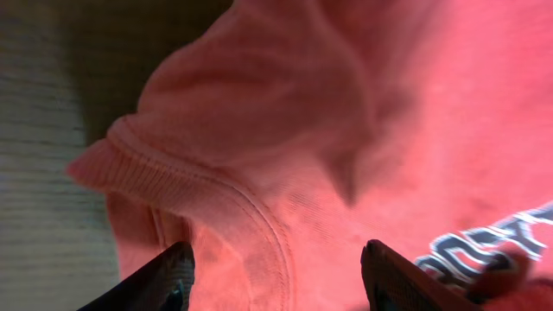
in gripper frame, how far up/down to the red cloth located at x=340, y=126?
3.9 cm up.

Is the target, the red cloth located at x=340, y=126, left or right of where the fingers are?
Right.

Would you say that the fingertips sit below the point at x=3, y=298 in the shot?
No.

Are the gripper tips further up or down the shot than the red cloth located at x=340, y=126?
Down.

